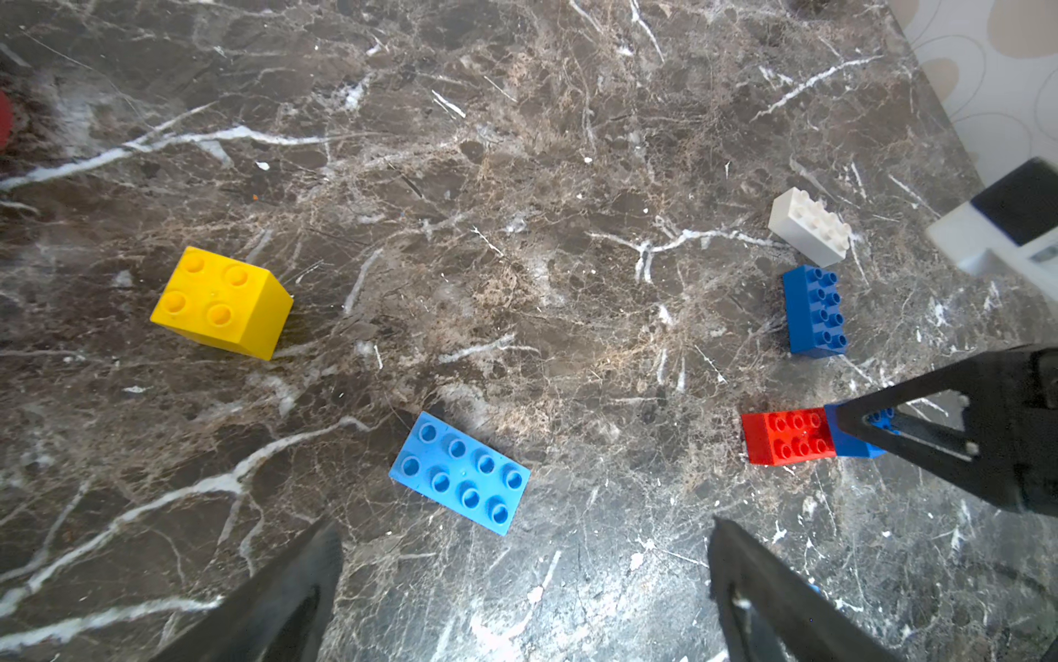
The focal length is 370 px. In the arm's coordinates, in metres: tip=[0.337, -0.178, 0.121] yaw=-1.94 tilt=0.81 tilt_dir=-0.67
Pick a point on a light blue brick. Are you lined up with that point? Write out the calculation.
Light blue brick: pixel (460, 474)
Where the gripper would land if lowered vertically: (469, 500)
Gap right in the image: about -0.004 m
Gap up in the image: about 0.010 m
Image right, in the arm's axes = (cos(yaw), sin(yaw)) = (cos(-1.94), sin(-1.94)) = (-0.361, -0.933)
Image up, in the arm's axes = (-sin(yaw), cos(yaw)) = (0.933, -0.361)
Move = gap right * image right + gap up * image up = -0.004 * (-0.361, -0.933) + 0.010 * (0.933, -0.361) = (0.011, 0.000) m
New position = tip + move = (0.337, -0.178) + (0.011, 0.000) = (0.348, -0.178) m
Distance to move = sqrt(0.011^2 + 0.000^2) = 0.011 m
Lined up (within 0.02 m)? 0.011 < 0.02, so yes
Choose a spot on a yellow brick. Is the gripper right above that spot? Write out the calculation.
Yellow brick: pixel (220, 300)
Where the gripper would land if lowered vertically: (469, 500)
Gap right in the image: about -0.109 m
Gap up in the image: about 0.076 m
Image right, in the arm's axes = (cos(yaw), sin(yaw)) = (cos(-1.94), sin(-1.94)) = (-0.361, -0.933)
Image up, in the arm's axes = (-sin(yaw), cos(yaw)) = (0.933, -0.361)
Move = gap right * image right + gap up * image up = -0.109 * (-0.361, -0.933) + 0.076 * (0.933, -0.361) = (0.110, 0.074) m
New position = tip + move = (0.337, -0.178) + (0.110, 0.074) = (0.447, -0.104) m
Distance to move = sqrt(0.110^2 + 0.074^2) = 0.133 m
Lined up (within 0.02 m)? 0.133 >= 0.02, so no
